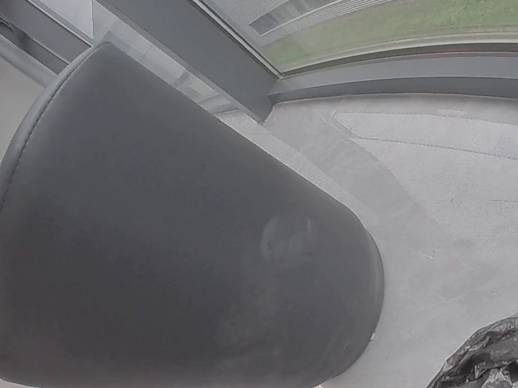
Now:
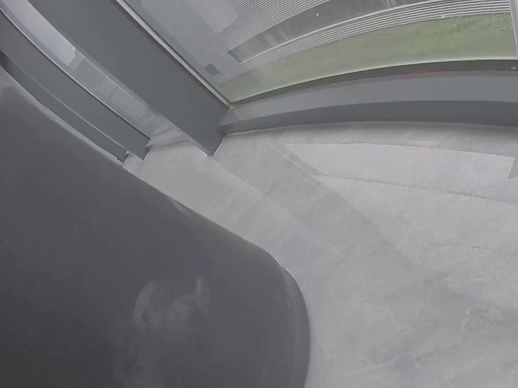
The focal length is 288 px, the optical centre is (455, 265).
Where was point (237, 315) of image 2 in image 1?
[336, 252]
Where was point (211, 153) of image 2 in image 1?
[262, 121]
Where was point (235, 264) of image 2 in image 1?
[329, 211]
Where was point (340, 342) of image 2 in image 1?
[413, 282]
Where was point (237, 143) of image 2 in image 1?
[289, 111]
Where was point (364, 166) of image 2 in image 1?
[428, 133]
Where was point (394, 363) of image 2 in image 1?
[464, 298]
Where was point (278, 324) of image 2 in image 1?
[363, 265]
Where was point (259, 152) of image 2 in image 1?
[316, 119]
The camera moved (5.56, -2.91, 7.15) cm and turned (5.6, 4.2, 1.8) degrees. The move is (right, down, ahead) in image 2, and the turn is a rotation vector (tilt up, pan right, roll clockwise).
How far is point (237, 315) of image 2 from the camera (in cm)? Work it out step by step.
Same point in image 1: (336, 252)
Lens distortion: too large to triangulate
Depth ≈ 25.0 cm
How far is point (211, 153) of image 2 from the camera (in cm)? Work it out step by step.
Same point in image 1: (262, 121)
Lens distortion: too large to triangulate
Depth ≈ 70.7 cm
